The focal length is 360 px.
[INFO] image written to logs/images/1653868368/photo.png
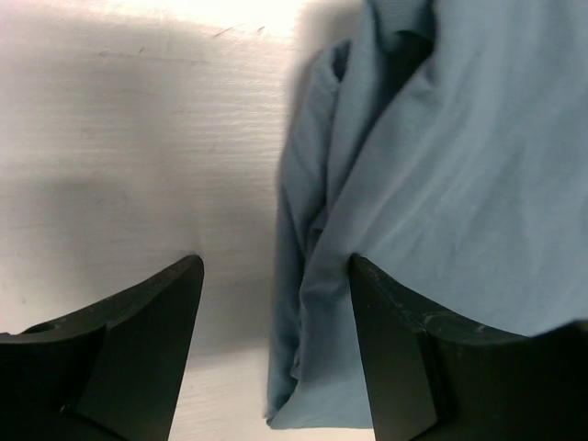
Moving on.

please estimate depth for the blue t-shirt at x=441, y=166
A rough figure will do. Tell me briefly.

The camera is 14 centimetres from the blue t-shirt at x=441, y=166.

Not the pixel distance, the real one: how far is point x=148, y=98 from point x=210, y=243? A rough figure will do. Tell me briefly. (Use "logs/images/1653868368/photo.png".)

About 6 centimetres.

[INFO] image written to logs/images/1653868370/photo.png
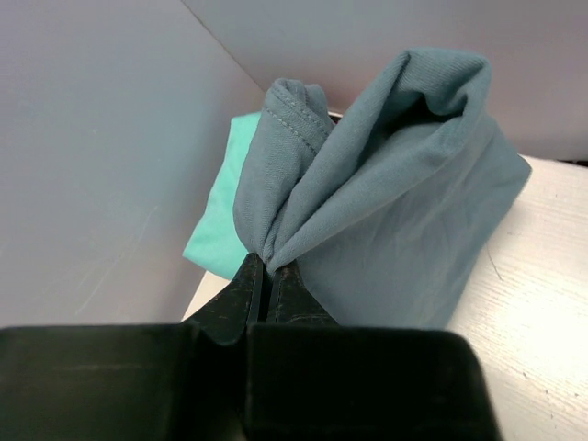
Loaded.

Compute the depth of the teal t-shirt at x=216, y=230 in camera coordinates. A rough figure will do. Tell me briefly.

42 centimetres or so.

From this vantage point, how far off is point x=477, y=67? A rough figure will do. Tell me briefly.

Looks like 11 centimetres.

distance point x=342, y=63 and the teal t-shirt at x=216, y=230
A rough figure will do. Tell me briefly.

approx 23 centimetres

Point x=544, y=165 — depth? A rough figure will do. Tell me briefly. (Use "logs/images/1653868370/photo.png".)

I'd say 36 centimetres.

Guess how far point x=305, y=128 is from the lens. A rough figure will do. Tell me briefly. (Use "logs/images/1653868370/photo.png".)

Roughly 13 centimetres from the viewpoint.

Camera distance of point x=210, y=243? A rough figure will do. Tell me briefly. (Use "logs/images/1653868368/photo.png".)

Estimated at 15 centimetres.

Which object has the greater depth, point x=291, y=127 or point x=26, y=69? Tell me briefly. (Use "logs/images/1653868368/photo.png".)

point x=291, y=127

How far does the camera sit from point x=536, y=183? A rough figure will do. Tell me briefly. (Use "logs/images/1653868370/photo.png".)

I'd estimate 35 centimetres.

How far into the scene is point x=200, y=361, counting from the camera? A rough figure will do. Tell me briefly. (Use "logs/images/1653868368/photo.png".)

I'd say 18 centimetres.

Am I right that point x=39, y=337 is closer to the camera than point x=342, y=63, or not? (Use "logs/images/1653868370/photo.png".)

Yep

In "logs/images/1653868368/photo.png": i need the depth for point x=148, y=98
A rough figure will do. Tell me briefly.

I'd estimate 12 centimetres.

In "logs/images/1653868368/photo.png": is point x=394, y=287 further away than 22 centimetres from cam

Nope

